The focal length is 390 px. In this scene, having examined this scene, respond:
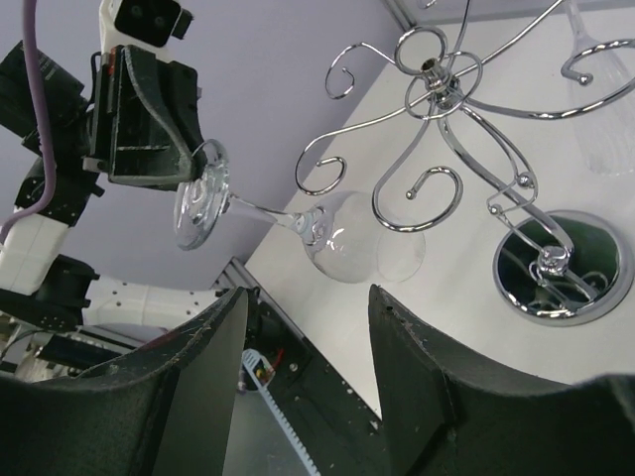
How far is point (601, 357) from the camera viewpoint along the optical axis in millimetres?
404

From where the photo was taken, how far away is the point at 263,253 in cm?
90.5

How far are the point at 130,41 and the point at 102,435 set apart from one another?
0.332 m

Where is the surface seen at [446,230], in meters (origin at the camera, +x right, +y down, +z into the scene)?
(0.200, -0.017, 0.600)

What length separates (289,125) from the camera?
0.922 meters

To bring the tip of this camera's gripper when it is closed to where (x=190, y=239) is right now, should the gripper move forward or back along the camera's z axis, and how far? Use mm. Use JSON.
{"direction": "forward", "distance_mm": 83}

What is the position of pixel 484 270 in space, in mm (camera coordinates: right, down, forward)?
(229, 40, 532)

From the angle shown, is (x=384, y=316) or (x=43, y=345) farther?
(x=43, y=345)

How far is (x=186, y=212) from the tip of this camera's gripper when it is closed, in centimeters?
12.8

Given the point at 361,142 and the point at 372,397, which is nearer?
the point at 372,397

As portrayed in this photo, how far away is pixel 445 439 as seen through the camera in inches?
2.54

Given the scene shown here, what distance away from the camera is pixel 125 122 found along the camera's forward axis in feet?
0.926

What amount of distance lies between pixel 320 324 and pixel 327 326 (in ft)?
0.062

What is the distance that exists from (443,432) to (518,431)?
0.065 feet

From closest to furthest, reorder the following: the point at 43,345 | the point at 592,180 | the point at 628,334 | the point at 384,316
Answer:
the point at 384,316
the point at 628,334
the point at 592,180
the point at 43,345

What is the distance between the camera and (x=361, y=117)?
0.897 meters

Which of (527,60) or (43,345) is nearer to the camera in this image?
(527,60)

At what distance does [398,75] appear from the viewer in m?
0.880

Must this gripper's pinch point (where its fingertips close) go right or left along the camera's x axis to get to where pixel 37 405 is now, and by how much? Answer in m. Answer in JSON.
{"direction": "left", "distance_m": 0.025}

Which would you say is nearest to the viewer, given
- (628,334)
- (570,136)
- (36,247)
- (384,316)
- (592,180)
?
(384,316)

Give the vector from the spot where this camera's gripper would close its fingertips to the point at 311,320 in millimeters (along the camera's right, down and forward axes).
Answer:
(-8, 123, 552)

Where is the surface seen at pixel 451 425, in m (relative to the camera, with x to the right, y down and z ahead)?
(0.021, 0.030, 0.062)

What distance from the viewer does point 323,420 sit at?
0.582 metres

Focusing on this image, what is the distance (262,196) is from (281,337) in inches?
14.96

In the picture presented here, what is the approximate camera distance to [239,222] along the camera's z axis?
948 mm

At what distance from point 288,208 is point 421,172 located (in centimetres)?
35.0

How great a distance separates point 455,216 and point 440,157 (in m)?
0.134
